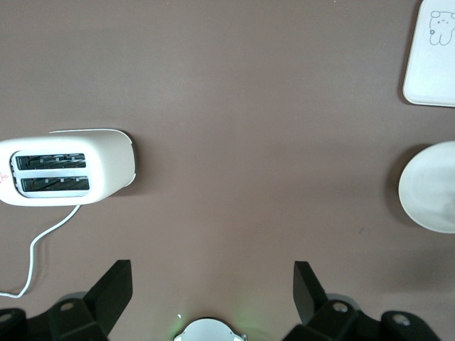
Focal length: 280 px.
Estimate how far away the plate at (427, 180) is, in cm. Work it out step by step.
True size ≈ 18.9 cm
Opposite edges: (426, 148), (426, 228)
Size in pixels = 228 − 148 = 80 px
Distance from the camera = focal length × true size ÷ size in pixels = 280 × 18.9 ÷ 80 = 66.2 cm
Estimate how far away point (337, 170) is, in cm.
63.8
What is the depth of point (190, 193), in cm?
66.1
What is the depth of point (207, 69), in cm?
59.7
